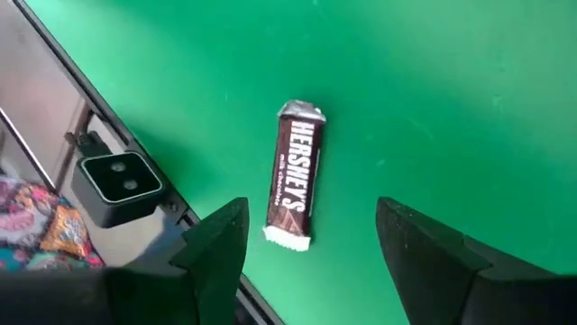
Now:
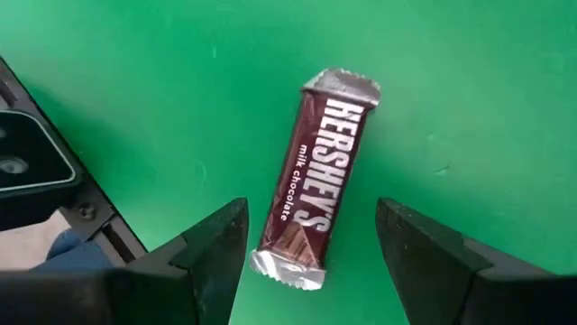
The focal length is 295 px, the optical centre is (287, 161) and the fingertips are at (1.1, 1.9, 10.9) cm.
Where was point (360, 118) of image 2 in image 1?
[313, 132]
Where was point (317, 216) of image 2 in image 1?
[296, 201]
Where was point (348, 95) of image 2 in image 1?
[304, 117]
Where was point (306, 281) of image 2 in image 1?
[298, 245]
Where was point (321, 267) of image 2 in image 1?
[306, 235]
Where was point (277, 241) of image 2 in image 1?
[275, 219]
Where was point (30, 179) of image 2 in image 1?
[138, 191]
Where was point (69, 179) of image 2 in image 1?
[158, 189]
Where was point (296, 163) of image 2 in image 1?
[279, 167]
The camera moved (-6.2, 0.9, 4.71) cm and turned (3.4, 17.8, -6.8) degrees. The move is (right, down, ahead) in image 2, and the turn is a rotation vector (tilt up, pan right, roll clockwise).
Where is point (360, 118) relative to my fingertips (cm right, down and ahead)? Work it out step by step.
Match in image 1: (313, 132)
Lens distortion: small
With the camera's turn undone = (313, 132) rotated by (-3.4, -17.8, 6.8) degrees = (223, 147)
Disparity in x = 223 − 360 = -137 px
Pixels from centre = 223 − 287 = -64 px
Depth = (focal length × move right − pixels from centre × move ahead) / disparity = (295 × (-6.2) − (-64) × 4.71) / (-137) = (-1829 − (-301.44)) / (-137) = -1527.56 / (-137) = 11.2 cm
Right of the camera = (x − centre x) × depth / focal length = (360 − 287) × 11.2 / 295 = 2.8 cm
Down from the camera = (y − centre y) × depth / focal length = (118 − 161) × 11.2 / 295 = -1.6 cm
Offset = (right, down, depth) − fingertips = (2.8, -1.6, 11.2) − (1.1, 1.9, 10.9) = (1.7, -3.5, 0.3) cm
Between the fingers? no
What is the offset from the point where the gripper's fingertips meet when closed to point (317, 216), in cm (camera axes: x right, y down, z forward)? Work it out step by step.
Match in image 1: (296, 201)
Lens distortion: small
With the camera's turn undone = (296, 201) rotated by (-3.4, -17.8, 6.8) degrees = (196, 216)
Disparity in x = 196 − 317 = -121 px
Pixels from centre = 196 − 287 = -91 px
Depth = (focal length × move right − pixels from centre × move ahead) / disparity = (295 × (-6.2) − (-91) × 4.71) / (-121) = (-1829 − (-428.61)) / (-121) = -1400.39 / (-121) = 11.6 cm
Right of the camera = (x − centre x) × depth / focal length = (317 − 287) × 11.6 / 295 = 1.2 cm
Down from the camera = (y − centre y) × depth / focal length = (216 − 161) × 11.6 / 295 = 2.2 cm
Offset = (right, down, depth) − fingertips = (1.2, 2.2, 11.6) − (1.1, 1.9, 10.9) = (0.1, 0.3, 0.7) cm
Between the fingers? maybe
